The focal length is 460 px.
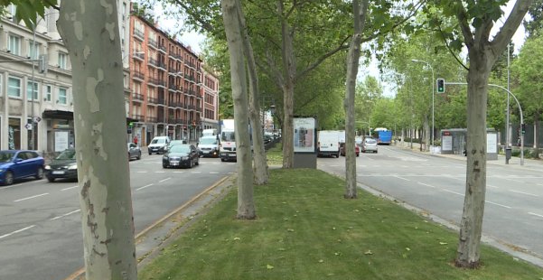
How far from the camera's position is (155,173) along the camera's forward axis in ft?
77.8

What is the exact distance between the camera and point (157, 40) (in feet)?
259

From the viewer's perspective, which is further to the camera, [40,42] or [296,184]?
[40,42]

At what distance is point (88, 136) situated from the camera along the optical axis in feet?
9.25

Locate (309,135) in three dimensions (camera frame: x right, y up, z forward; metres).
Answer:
(2.01, 0.22, 24.35)

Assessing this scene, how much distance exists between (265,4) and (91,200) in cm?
1733

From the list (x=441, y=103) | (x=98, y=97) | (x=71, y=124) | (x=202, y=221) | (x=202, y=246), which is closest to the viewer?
(x=98, y=97)

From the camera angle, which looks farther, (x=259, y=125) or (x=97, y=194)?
(x=259, y=125)

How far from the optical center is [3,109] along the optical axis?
115ft

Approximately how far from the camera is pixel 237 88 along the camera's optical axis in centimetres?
948

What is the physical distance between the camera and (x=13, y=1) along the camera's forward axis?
3.15 metres

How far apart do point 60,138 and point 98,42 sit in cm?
3617

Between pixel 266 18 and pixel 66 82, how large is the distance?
112 feet

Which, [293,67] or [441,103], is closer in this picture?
[293,67]

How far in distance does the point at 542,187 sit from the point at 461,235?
15869mm

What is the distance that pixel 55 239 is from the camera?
28.4ft

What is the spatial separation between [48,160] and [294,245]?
1327 inches

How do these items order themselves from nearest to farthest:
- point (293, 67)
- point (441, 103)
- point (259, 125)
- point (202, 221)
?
point (202, 221)
point (259, 125)
point (293, 67)
point (441, 103)

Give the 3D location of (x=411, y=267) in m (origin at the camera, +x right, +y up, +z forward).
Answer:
(1.80, -1.64, 5.92)

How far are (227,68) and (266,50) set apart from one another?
15.5 m

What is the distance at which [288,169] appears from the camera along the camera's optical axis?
23.0m

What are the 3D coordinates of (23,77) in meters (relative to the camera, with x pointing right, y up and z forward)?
(-20.16, 5.10, 37.60)

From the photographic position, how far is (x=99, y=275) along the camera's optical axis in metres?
2.90
